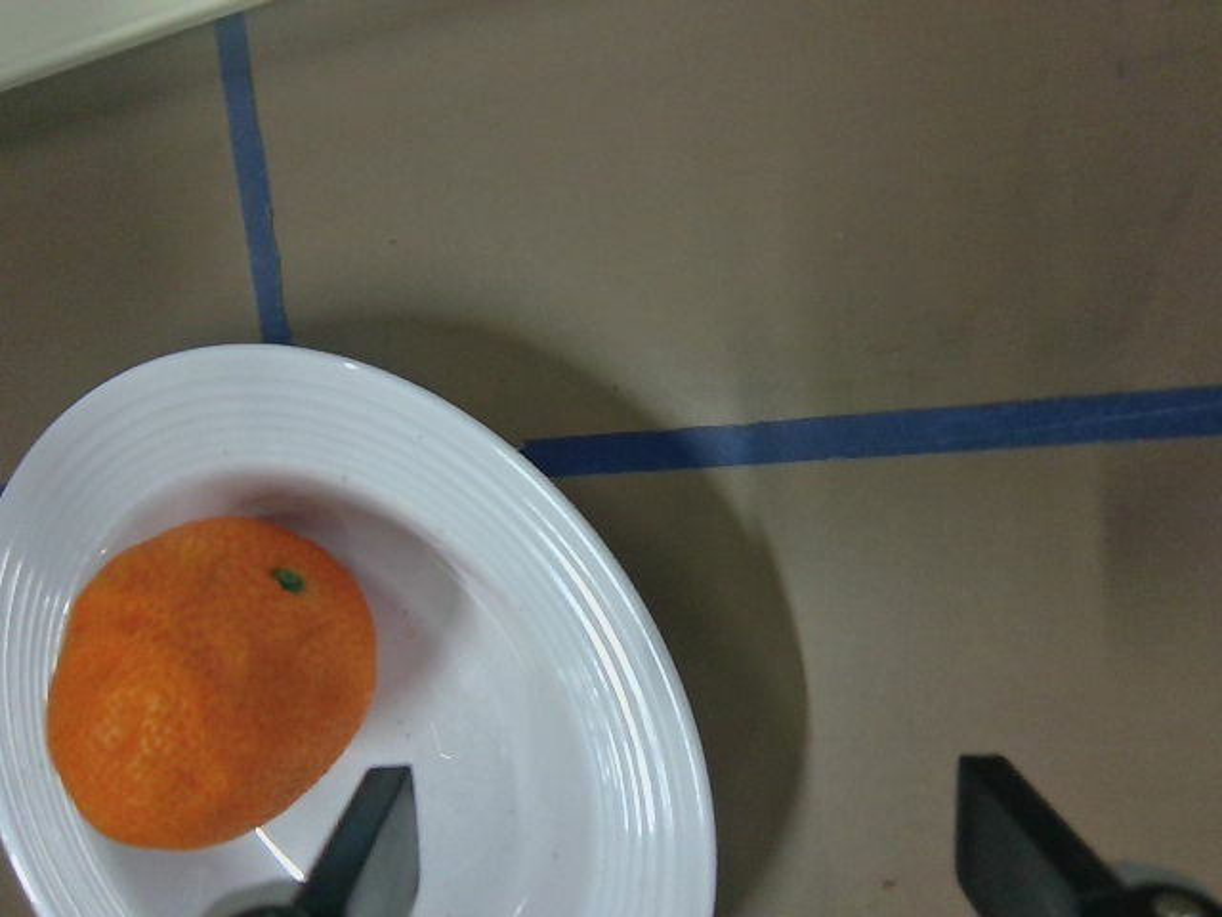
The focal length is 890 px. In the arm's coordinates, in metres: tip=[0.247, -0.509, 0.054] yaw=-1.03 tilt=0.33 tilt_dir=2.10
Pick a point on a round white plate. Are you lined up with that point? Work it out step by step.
Round white plate: at (531, 705)
Where the gripper would land: (741, 673)
Error right in the image: about -0.050 m
Error up in the image: about -0.010 m
Image right, in the arm's axes = (cos(yaw), sin(yaw)) = (cos(-1.03), sin(-1.03)) = (0.515, -0.857)
Image up, in the arm's axes = (-sin(yaw), cos(yaw)) = (0.857, 0.515)
Move = error right * image right + error up * image up = -0.050 * (0.515, -0.857) + (-0.010) * (0.857, 0.515) = (-0.034, 0.038) m
New position = tip + move = (0.247, -0.509) + (-0.034, 0.038) = (0.213, -0.471) m
Distance to move = sqrt((-0.034)^2 + 0.038^2) = 0.051 m
Lined up (within 0.02 m)? 0.051 >= 0.02, so no
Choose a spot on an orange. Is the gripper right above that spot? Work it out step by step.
Orange: at (218, 663)
Where the gripper would land: (741, 673)
Error right in the image: about -0.096 m
Error up in the image: about 0.015 m
Image right, in the arm's axes = (cos(yaw), sin(yaw)) = (cos(-1.03), sin(-1.03)) = (0.515, -0.857)
Image up, in the arm's axes = (-sin(yaw), cos(yaw)) = (0.857, 0.515)
Move = error right * image right + error up * image up = -0.096 * (0.515, -0.857) + 0.015 * (0.857, 0.515) = (-0.037, 0.090) m
New position = tip + move = (0.247, -0.509) + (-0.037, 0.090) = (0.210, -0.419) m
Distance to move = sqrt((-0.037)^2 + 0.090^2) = 0.097 m
Lined up (within 0.02 m)? 0.097 >= 0.02, so no
